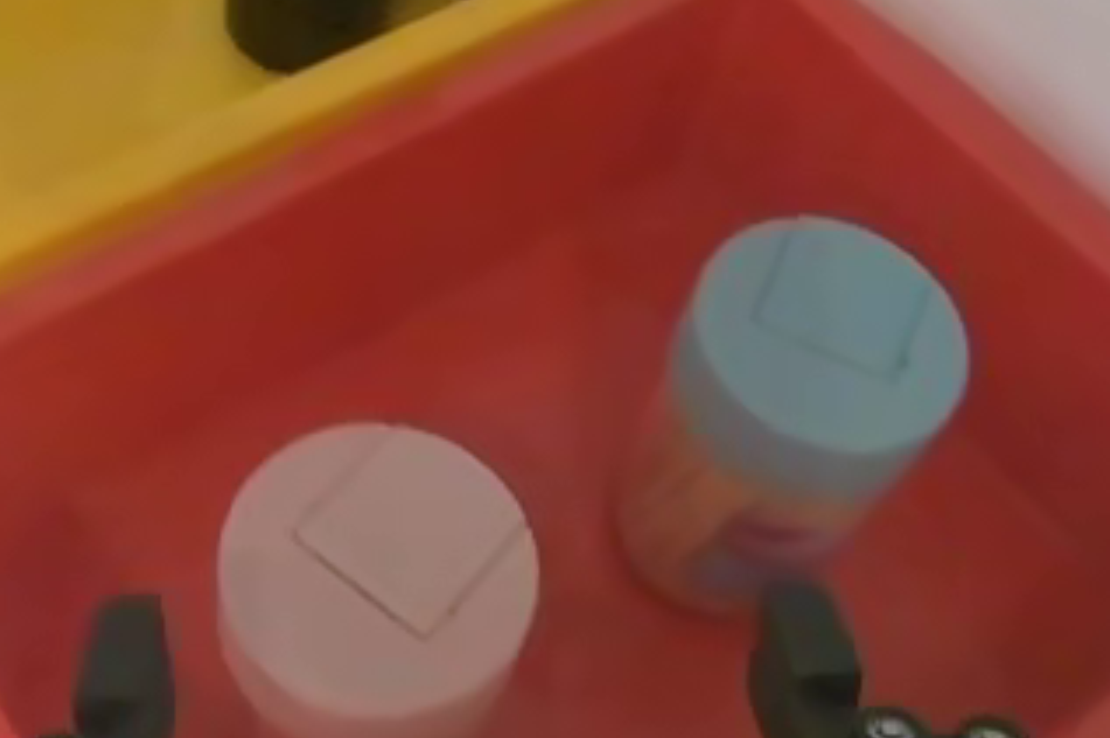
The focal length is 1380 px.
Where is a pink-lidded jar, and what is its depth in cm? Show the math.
Pixel: (372, 620)
Edges: (222, 620), (530, 620)
Span in the image = 530 - 222 = 308 px
Actual span ≈ 4.6 cm
Distance = focal length * actual span / span in the image = 1380 * 4.6 / 308 = 20.6 cm
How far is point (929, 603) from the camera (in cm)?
29.9
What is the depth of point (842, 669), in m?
0.158
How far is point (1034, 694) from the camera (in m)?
0.289
